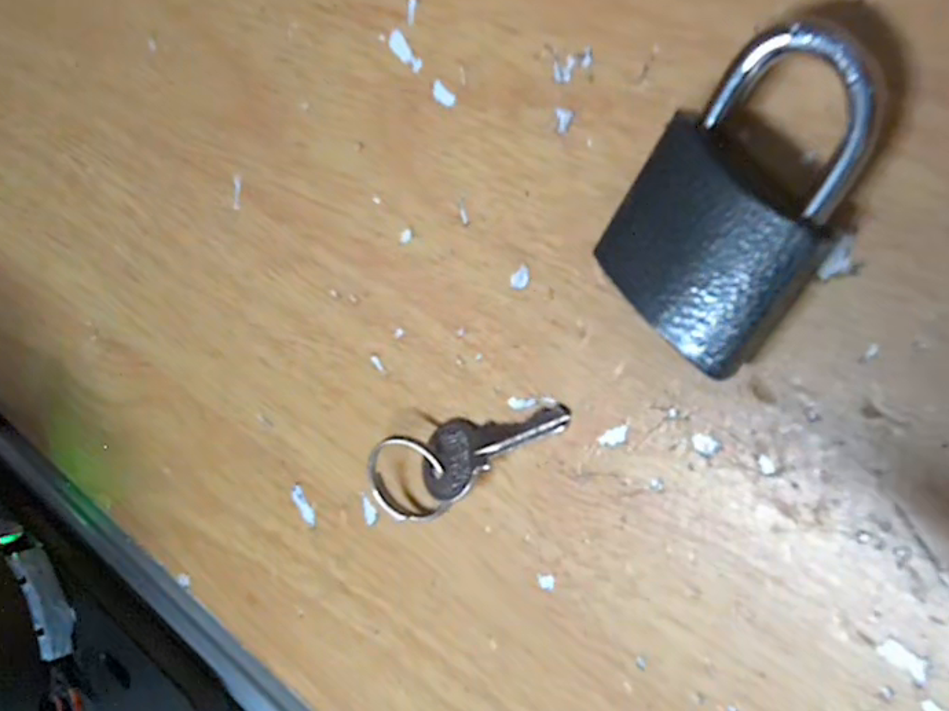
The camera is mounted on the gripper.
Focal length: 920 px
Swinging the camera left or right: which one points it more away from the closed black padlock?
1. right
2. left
2
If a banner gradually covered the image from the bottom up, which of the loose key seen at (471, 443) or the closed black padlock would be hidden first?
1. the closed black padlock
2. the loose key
2
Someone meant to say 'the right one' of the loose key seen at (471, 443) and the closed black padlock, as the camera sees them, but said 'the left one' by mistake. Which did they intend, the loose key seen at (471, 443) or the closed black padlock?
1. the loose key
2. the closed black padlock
2
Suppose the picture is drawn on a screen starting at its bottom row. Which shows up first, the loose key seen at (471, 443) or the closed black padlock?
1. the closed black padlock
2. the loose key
2
